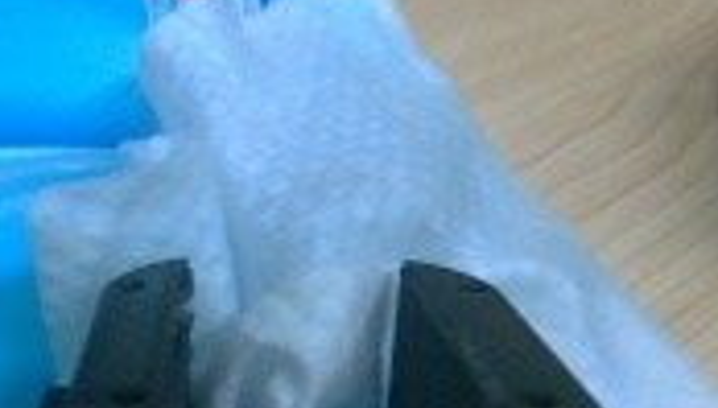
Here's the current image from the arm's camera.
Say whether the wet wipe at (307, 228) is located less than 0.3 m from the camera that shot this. Yes.
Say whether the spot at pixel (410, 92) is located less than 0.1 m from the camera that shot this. No.
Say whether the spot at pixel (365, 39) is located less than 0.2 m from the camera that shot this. Yes.
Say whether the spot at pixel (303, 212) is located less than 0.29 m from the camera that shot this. Yes.
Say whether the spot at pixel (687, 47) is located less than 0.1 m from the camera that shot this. No.
